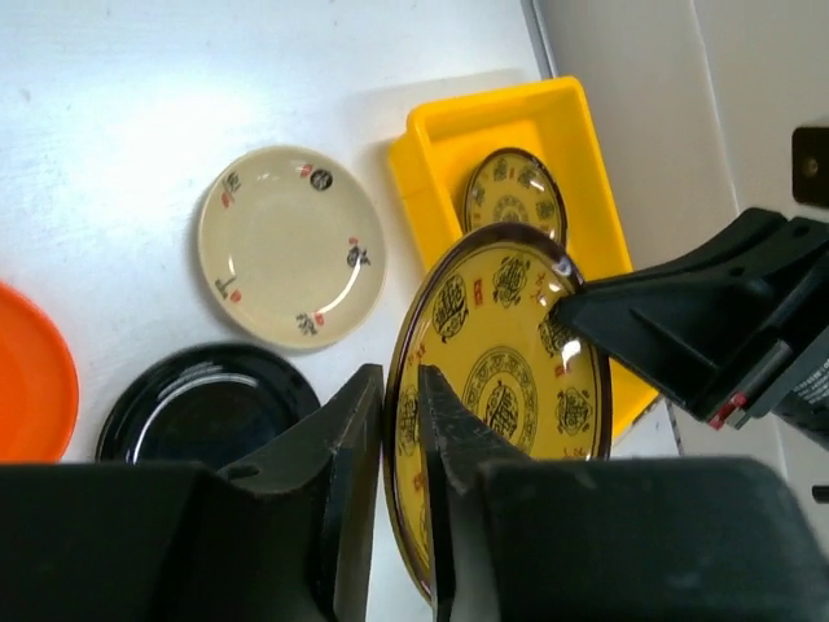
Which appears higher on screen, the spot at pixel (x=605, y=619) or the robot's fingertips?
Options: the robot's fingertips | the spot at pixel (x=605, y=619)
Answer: the robot's fingertips
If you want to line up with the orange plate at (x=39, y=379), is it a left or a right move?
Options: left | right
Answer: left
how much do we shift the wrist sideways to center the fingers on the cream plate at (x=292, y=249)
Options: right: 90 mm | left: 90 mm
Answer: left: 90 mm
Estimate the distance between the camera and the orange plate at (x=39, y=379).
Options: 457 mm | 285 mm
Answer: 285 mm
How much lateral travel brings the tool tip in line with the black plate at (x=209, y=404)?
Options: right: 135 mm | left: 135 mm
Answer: left: 135 mm
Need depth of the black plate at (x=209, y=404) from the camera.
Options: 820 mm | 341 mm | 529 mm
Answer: 341 mm
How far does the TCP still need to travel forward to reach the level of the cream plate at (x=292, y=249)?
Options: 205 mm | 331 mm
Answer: 205 mm
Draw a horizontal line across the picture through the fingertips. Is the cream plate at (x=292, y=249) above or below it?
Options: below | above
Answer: above
